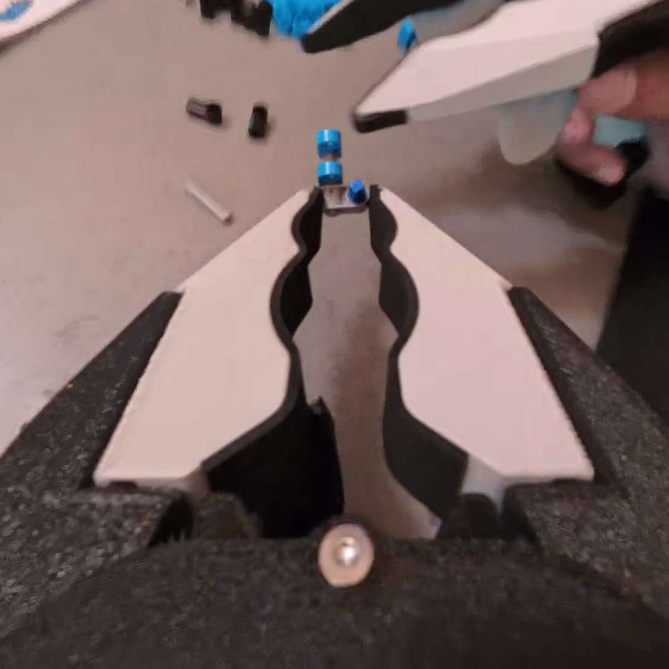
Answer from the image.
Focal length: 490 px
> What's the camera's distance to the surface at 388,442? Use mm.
85 millimeters
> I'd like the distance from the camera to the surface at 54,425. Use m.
0.075 meters
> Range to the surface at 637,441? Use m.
0.070 meters
